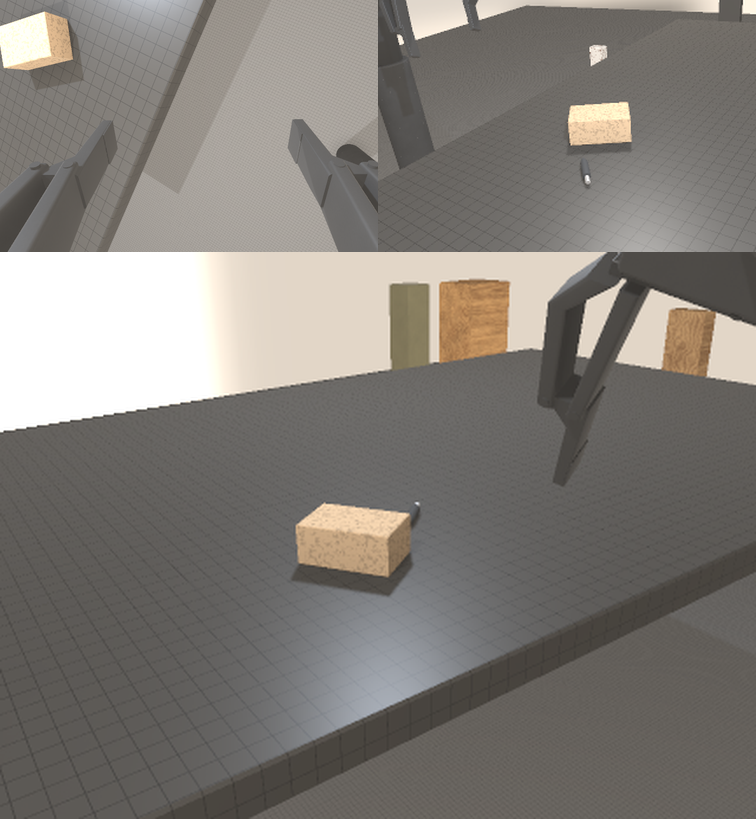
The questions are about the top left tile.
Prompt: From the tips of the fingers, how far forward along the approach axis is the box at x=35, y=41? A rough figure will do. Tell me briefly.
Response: The approach depth from the fingertips to the box at x=35, y=41 is about 6 inches.

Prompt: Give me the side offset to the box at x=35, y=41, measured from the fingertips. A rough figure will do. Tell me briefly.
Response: Laterally, the box at x=35, y=41 lies away from the gripper tips by 7 inches left.

